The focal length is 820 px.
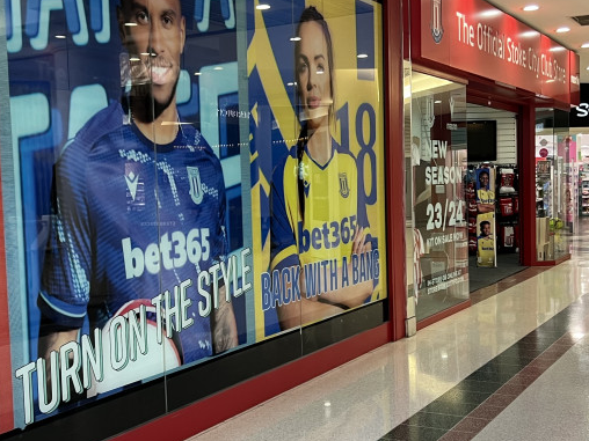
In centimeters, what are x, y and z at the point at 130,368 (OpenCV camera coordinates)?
(-80, 72, 390)

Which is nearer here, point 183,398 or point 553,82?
point 183,398

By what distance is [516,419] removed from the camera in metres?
4.58

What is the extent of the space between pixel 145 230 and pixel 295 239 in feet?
5.22

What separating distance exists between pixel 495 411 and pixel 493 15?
5454 mm

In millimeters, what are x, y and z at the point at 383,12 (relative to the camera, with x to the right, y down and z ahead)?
(709, -1690, 6798)

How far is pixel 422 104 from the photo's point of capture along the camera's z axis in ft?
24.1

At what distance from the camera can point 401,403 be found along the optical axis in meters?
4.96

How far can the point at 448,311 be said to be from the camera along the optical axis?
8.16 meters

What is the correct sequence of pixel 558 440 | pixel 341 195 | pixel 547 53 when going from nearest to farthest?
pixel 558 440 → pixel 341 195 → pixel 547 53

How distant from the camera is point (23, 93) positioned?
333 centimetres

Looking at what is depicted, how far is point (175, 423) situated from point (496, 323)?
14.1 feet

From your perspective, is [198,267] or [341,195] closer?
[198,267]

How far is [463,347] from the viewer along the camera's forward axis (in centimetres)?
658

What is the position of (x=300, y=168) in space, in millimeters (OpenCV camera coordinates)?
(38, -350, 5568)

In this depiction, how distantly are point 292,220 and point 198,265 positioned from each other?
1.13 m

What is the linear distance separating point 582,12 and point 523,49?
0.75 m

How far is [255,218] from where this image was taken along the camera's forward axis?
503 centimetres

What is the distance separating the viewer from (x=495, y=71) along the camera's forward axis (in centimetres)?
905

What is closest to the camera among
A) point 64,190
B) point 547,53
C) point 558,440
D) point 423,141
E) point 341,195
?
point 64,190

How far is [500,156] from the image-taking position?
42.5 ft

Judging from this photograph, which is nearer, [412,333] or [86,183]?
[86,183]

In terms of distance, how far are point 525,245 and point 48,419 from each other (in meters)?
10.4
